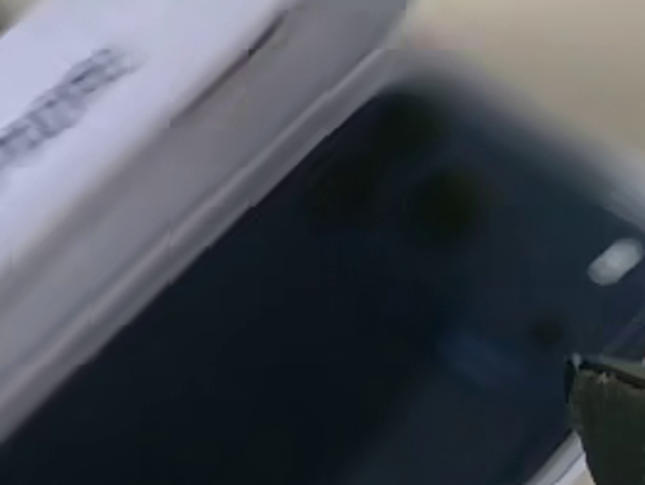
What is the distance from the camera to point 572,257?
0.653ft

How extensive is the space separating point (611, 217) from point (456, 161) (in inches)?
1.28

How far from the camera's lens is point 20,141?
0.13 meters

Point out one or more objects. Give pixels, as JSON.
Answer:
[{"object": "phone", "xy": [316, 473]}]

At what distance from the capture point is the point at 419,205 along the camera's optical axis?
20.8cm

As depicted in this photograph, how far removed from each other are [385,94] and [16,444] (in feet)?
0.36

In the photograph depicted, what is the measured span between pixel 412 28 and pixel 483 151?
0.04 meters

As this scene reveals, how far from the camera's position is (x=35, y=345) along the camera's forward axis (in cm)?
17.2

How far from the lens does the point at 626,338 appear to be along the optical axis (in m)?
0.19

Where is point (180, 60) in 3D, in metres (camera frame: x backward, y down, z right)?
(-0.135, -0.025, -0.020)

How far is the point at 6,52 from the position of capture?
134 millimetres

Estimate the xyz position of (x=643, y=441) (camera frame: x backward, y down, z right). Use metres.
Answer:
(-0.093, 0.018, 0.029)

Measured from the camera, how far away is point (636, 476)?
0.09m

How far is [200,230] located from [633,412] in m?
0.13

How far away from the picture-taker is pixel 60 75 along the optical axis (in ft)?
0.44
